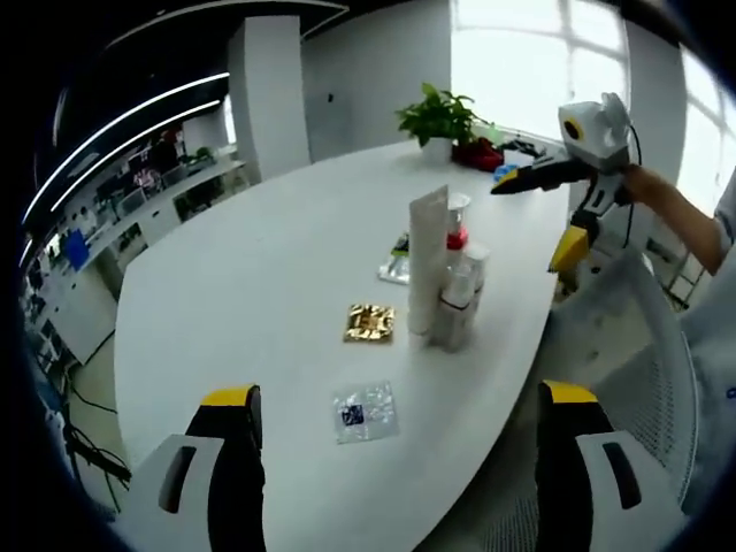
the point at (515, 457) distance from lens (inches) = 7.0
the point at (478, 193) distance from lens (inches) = 27.1
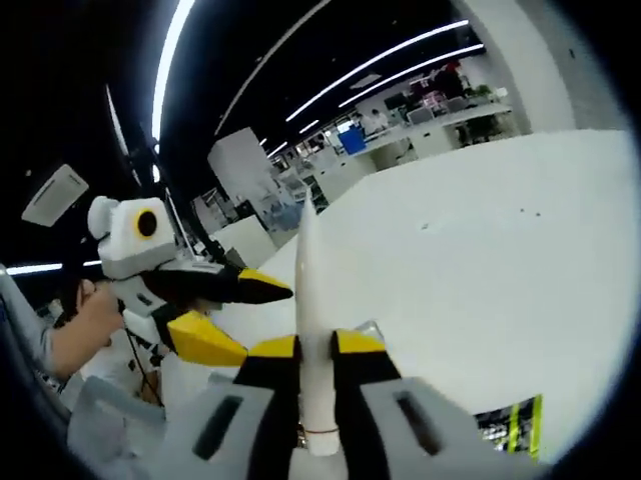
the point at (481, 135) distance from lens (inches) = 73.4
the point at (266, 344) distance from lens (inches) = 3.6
